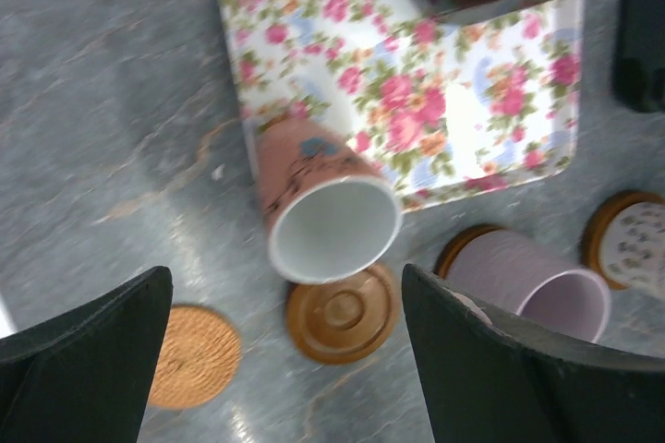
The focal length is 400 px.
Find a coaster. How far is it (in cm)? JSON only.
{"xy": [198, 365], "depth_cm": 34.7}
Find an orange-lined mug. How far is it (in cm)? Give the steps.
Position in the image: (331, 203)
Endpoints: (318, 124), (343, 278)
Size in the image = √((343 - 318)² + (278 - 124)²) = 156 px
Real size ≈ 10.3 cm
Distance = focal length × real size / size in the image = 400 × 10.3 / 156 = 26.4 cm
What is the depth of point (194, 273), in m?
0.33
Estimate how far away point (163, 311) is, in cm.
13.8
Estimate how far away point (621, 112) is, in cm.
38.8
